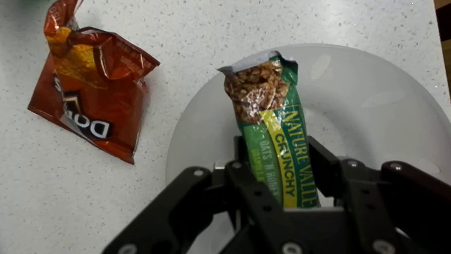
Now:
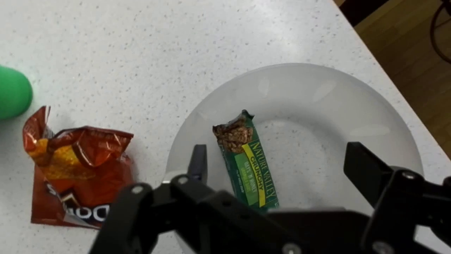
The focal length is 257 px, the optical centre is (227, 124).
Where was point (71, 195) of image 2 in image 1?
[75, 98]
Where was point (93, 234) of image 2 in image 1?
[83, 145]
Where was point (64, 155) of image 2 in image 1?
[82, 54]
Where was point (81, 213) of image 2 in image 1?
[79, 121]
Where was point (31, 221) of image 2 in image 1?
[28, 108]
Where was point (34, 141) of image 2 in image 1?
[56, 26]
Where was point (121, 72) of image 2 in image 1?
out of view
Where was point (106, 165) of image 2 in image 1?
[121, 82]
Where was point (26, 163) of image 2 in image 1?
[41, 48]
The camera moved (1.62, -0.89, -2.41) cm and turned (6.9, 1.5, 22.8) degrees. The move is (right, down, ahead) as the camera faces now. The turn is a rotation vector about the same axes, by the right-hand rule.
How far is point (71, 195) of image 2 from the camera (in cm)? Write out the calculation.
In image 1: (75, 98)
Lens distortion: small
Without the rotation = (75, 98) rotated by (-6.9, -1.5, -22.8) degrees = (72, 192)
Shift in y = 192 - 195 = -3 px, too small to triangulate
Estimated depth ~ 25.1 cm
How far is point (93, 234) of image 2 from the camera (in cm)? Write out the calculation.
In image 1: (83, 145)
Lens distortion: small
Without the rotation = (83, 145) rotated by (-6.9, -1.5, -22.8) degrees = (96, 235)
Shift in x = 96 - 93 = 3 px, too small to triangulate
Estimated depth ~ 31.4 cm
